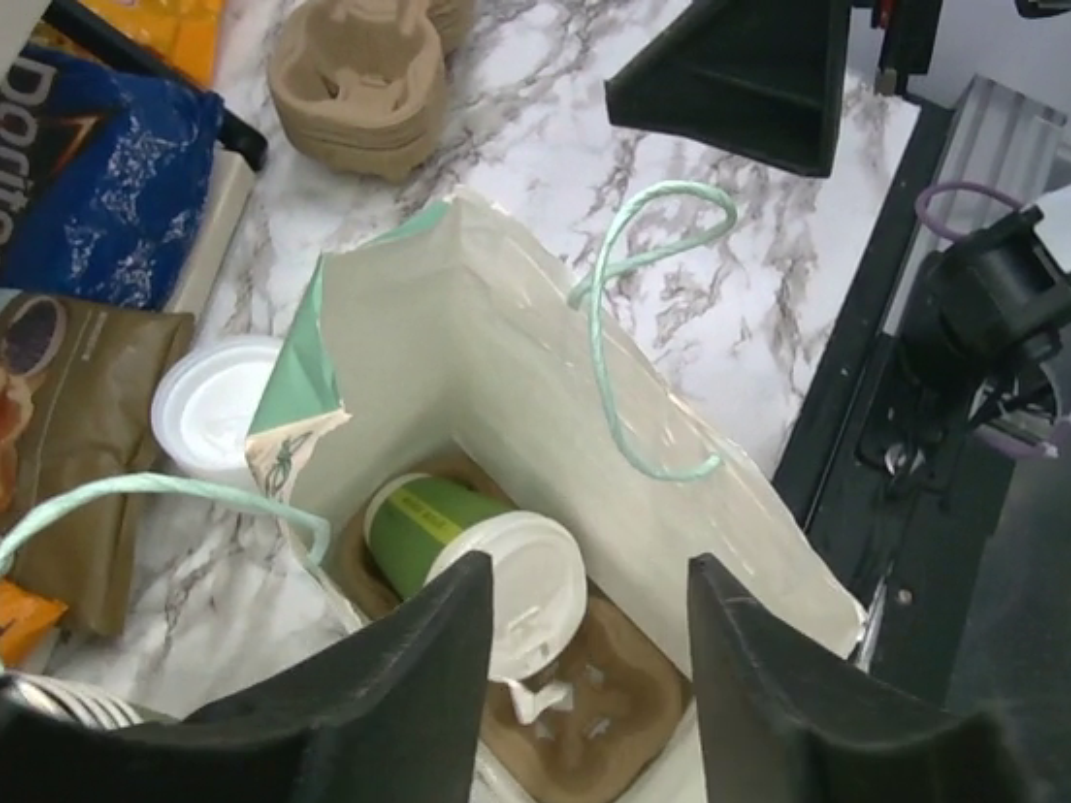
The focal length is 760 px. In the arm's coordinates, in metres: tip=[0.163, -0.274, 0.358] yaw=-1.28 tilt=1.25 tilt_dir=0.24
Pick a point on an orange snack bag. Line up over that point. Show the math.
Orange snack bag: at (28, 615)
Spot straight below the gripper: (539, 703)
Offset right in the image ≈ -0.269 m
Offset up in the image ≈ 0.039 m
Image right, in the arm's axes = (cos(yaw), sin(yaw)) = (cos(-1.28), sin(-1.28)) = (0.287, -0.958)
Image up, in the arm's axes = (-sin(yaw), cos(yaw)) = (0.958, 0.287)
Move = offset right × image right + offset up × image up = -0.269 × (0.287, -0.958) + 0.039 × (0.958, 0.287) = (-0.040, 0.269) m
New position = tip + move = (0.163, -0.274) + (-0.040, 0.269) = (0.123, -0.005) m
Length of the move = √((-0.040)² + 0.269²) = 0.272 m
Lined up before moving (within 0.02 m)? 0.272 ≥ 0.02, so no
